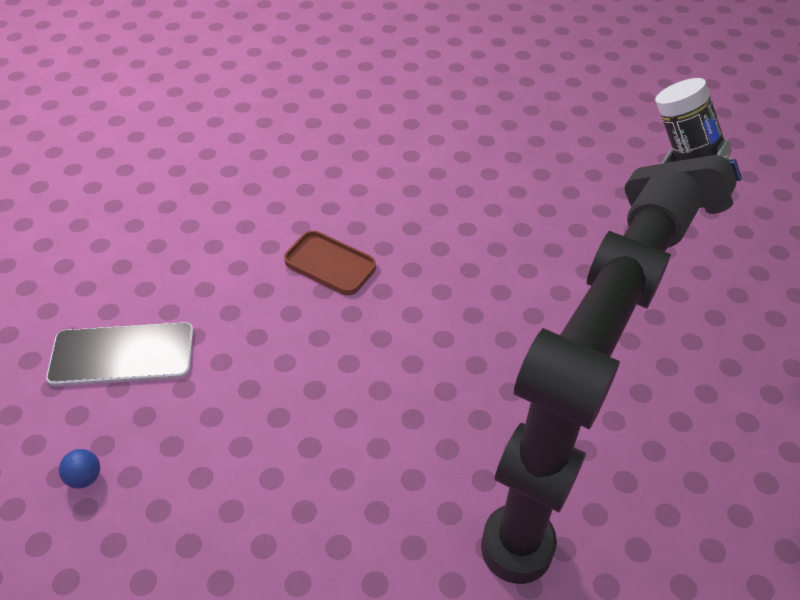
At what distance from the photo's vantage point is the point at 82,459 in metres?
0.825

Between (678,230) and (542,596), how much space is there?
369 millimetres

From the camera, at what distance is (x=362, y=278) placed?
1021 mm

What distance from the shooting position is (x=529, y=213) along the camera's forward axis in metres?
1.113

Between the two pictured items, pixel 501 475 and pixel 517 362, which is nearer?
pixel 501 475

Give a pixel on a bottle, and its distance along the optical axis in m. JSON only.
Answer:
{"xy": [691, 124], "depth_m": 0.831}

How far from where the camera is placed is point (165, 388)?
926 mm

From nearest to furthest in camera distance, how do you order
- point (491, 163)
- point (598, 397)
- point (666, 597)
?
point (598, 397)
point (666, 597)
point (491, 163)

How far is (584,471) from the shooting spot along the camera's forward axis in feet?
2.833

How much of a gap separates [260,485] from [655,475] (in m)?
0.412

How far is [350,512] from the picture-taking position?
83.1cm

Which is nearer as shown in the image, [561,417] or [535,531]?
[561,417]

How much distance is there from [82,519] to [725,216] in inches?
34.57

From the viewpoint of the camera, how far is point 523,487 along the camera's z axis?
66.2 cm

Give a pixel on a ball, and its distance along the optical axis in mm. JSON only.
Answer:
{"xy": [79, 468], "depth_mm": 820}

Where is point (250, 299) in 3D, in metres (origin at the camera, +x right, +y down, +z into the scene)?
(-0.184, -0.001, 1.011)

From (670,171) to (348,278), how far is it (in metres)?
0.413

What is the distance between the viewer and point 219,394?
0.921 m

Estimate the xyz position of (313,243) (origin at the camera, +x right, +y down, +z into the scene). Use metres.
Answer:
(-0.113, -0.074, 1.069)
